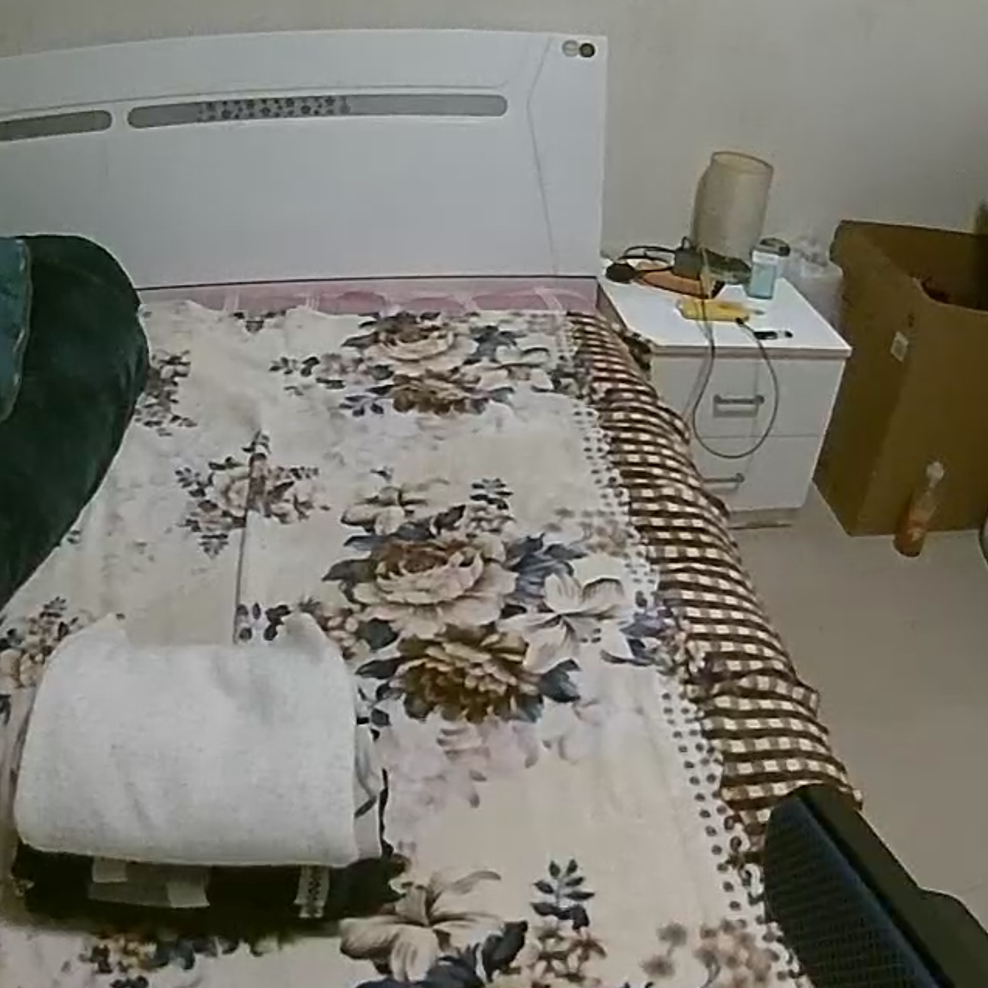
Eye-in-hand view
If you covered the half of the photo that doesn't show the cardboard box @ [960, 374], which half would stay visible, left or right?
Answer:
Right.
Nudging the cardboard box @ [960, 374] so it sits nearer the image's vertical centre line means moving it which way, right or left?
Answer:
Left.
